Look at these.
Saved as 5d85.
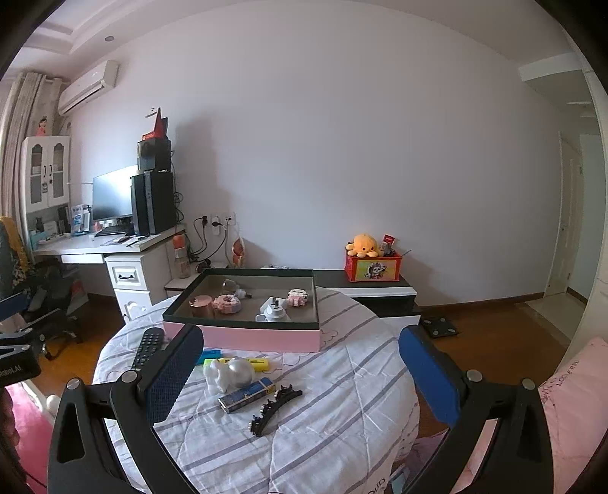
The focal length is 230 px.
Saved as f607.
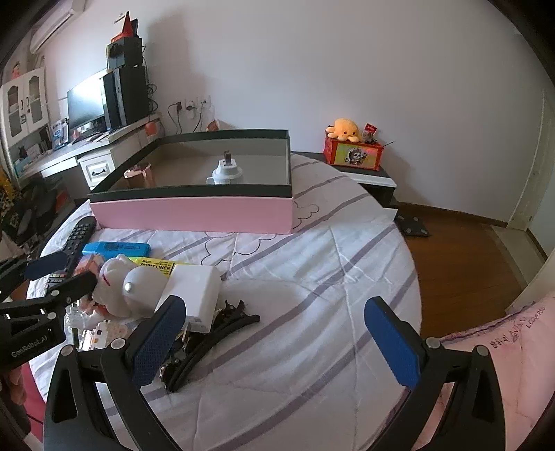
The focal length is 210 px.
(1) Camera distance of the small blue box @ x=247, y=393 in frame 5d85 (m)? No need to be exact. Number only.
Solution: 0.3
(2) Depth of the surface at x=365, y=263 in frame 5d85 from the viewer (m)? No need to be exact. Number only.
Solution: 1.3
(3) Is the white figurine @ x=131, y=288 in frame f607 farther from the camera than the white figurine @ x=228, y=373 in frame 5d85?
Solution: No
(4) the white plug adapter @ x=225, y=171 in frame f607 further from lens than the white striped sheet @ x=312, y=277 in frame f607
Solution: Yes
